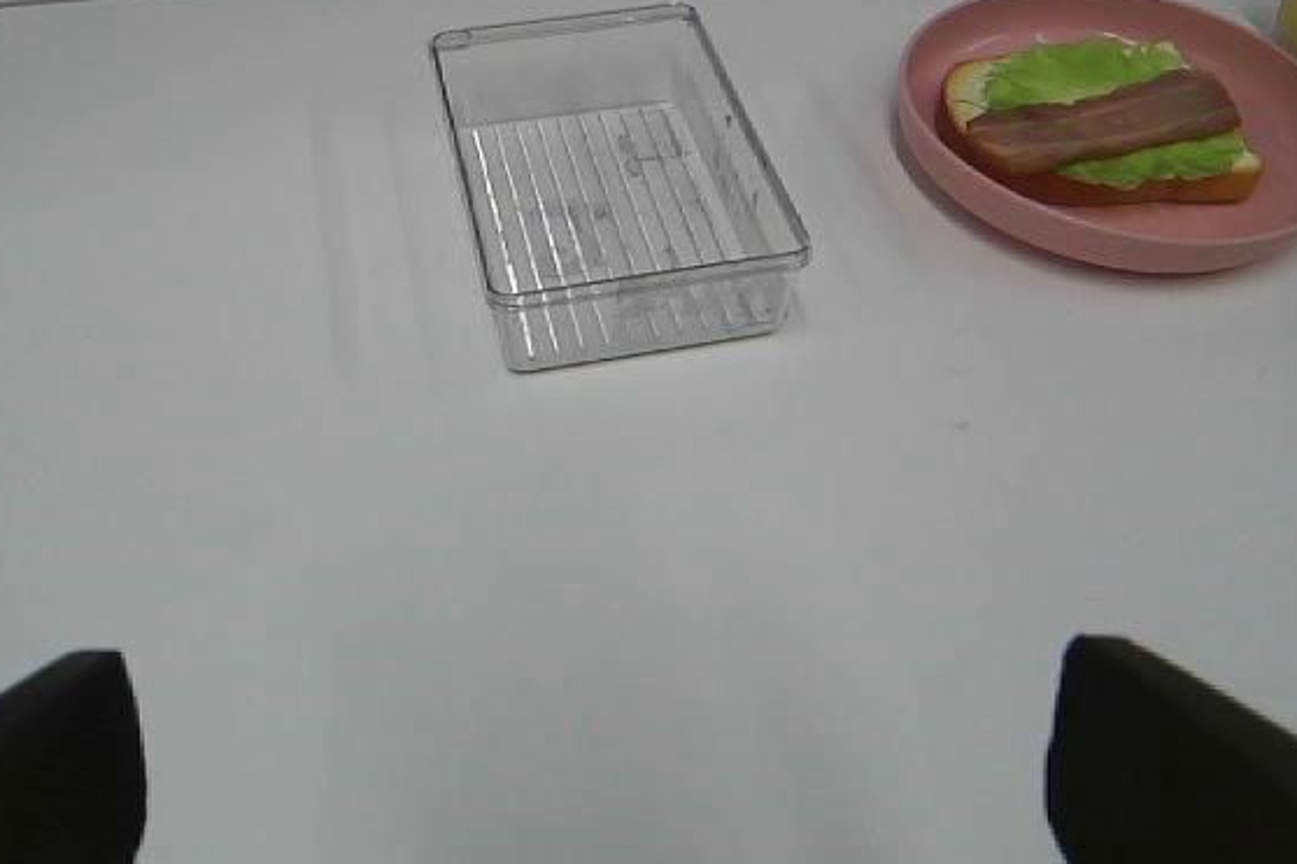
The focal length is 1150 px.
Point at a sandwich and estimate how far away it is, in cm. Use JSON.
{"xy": [1095, 122], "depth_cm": 54.4}
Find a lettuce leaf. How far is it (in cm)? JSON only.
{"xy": [1053, 71], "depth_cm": 57.8}
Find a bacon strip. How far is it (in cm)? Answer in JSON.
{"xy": [1177, 105], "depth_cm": 55.2}
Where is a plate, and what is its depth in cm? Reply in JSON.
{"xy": [1291, 117], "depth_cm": 56.8}
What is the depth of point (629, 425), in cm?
46.4
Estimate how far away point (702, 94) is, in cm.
56.4
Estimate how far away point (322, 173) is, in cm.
56.4
